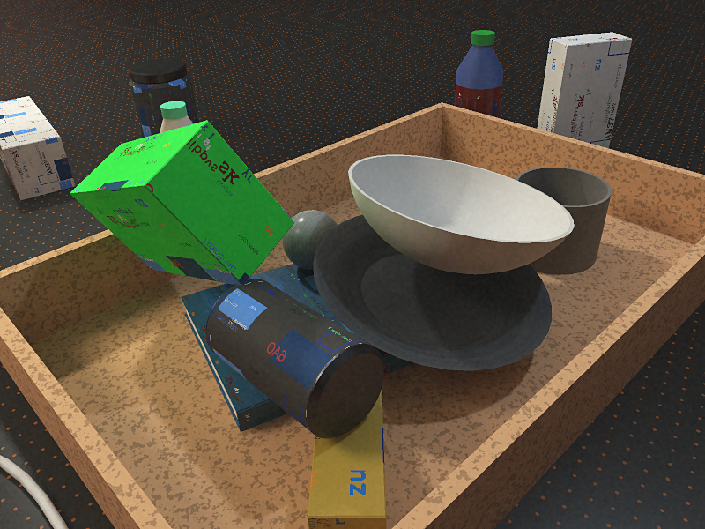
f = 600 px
What's the depth to the plate at (429, 303)?
=> The plate at (429, 303) sits about 50.8 cm away.
Which is the far one, the ball at (307, 236) or the box at (583, 85)?
=> The box is more distant.
How far does the jar at (159, 90) lie from the point of view of this shot?
=> Roughly 85.1 cm from the viewpoint.
How far apart are the jar at (159, 90) and the box at (583, 85) in real space, point to point?
=> Roughly 56.4 cm.
Measure how far the spot at (276, 110) and the plate at (429, 303) are from each other.
=> About 64.2 cm.
dist the ball at (307, 236) to the spot at (454, 209)?
=> It's about 14.7 cm.
Does the spot at (454, 209) fall at a range of less than 80 cm from the camera?
=> yep
